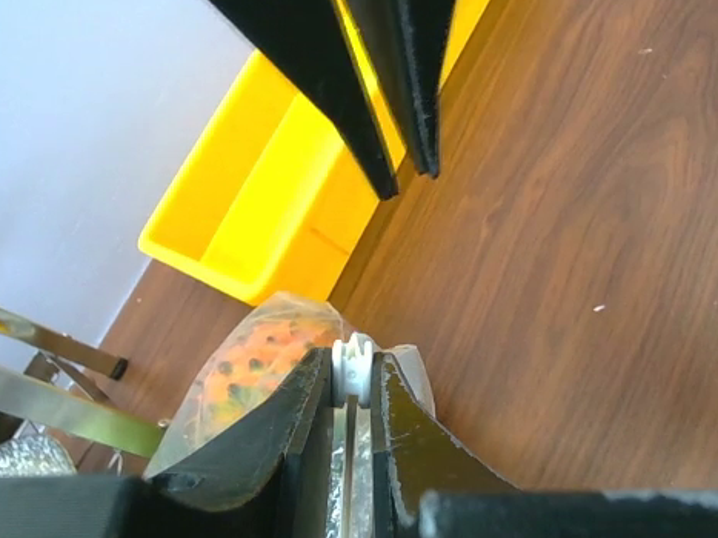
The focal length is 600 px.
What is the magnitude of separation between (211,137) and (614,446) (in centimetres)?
46.1

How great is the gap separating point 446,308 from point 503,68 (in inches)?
7.43

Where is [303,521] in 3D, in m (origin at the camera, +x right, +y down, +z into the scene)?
(-0.008, 0.037, 0.088)

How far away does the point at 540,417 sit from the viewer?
278mm

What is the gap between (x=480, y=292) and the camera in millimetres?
339

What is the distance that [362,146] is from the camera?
148 mm

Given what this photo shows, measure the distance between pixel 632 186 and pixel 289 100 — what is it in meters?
0.402

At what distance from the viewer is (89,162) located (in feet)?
2.081

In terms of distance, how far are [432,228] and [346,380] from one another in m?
0.269

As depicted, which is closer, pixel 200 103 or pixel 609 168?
pixel 609 168

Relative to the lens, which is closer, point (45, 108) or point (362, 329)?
point (362, 329)

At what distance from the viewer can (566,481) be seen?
10.05 inches

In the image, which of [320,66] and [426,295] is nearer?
[320,66]

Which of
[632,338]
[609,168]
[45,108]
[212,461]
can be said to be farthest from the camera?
[45,108]

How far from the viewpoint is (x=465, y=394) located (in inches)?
12.33

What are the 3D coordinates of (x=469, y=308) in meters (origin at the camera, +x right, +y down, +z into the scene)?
(0.063, 0.022, 0.339)

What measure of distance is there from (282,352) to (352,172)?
0.546ft

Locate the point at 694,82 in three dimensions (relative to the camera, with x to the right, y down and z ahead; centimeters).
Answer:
(17.8, -9.9, 30.7)

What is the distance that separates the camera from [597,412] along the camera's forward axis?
0.854 feet

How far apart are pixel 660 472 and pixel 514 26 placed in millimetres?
333

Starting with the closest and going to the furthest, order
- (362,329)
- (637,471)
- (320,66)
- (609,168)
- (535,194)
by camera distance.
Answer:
(320,66) → (637,471) → (609,168) → (535,194) → (362,329)

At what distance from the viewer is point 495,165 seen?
380 millimetres

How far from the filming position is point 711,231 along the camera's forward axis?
0.863ft
